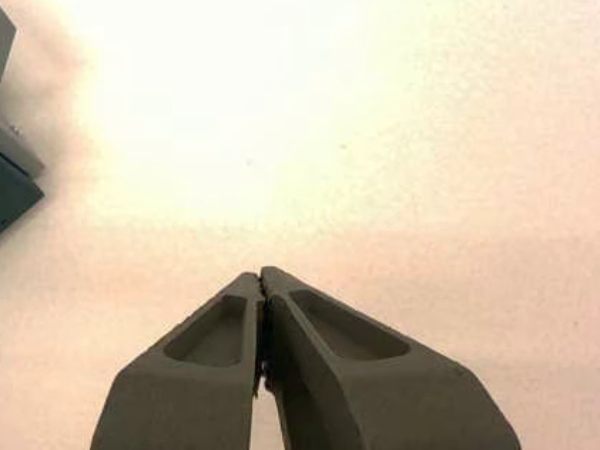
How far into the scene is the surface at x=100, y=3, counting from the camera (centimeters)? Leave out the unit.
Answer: 35.4
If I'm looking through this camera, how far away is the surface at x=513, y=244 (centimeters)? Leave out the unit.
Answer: 33.9
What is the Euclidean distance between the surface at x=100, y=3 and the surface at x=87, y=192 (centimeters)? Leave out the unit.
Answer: 12.1
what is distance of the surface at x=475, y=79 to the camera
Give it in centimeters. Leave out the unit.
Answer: 35.6
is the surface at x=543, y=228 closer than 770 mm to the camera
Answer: yes
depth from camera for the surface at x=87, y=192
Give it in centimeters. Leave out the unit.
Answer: 33.1
